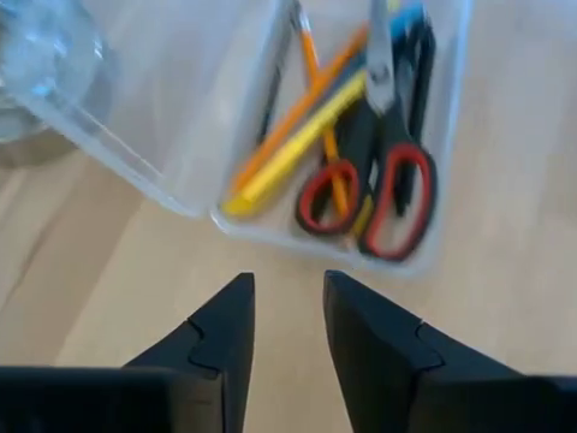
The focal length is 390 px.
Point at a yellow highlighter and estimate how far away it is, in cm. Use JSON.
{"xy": [245, 202], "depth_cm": 23.5}
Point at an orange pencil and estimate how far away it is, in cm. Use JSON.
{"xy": [302, 19], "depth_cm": 27.7}
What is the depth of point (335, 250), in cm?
23.5
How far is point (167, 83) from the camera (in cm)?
27.2
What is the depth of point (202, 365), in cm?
5.9
